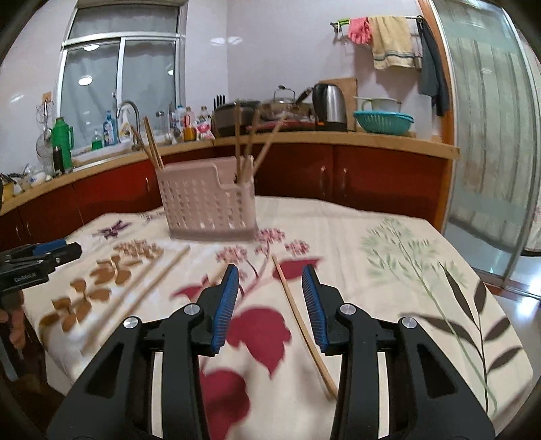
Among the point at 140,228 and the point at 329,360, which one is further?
the point at 140,228

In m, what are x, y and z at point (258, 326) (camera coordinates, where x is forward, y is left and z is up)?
(0.205, 0.013, -0.118)

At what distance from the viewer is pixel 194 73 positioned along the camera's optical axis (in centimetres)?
138.4

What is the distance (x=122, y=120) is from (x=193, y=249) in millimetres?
1434

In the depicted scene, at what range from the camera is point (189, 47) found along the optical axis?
4.085ft

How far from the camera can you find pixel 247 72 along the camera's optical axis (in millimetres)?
1459

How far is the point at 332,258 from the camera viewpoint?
12.48 inches

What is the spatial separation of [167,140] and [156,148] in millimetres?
1244

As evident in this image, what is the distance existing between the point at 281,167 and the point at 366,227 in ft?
1.679

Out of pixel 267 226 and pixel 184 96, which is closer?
pixel 267 226

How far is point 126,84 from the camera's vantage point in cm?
111.8

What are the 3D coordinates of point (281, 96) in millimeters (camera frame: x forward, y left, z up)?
(945, -53, 625)

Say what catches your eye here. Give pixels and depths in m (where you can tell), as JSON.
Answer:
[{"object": "pale perforated utensil holder", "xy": [206, 210], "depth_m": 0.365}, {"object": "glass door", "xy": [490, 135]}, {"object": "table", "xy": [422, 257], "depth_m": 0.287}]

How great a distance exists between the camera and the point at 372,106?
82.2cm

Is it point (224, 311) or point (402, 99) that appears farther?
point (402, 99)

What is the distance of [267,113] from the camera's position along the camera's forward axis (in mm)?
1031

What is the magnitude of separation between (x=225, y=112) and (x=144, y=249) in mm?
1055

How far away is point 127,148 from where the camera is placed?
1174 mm
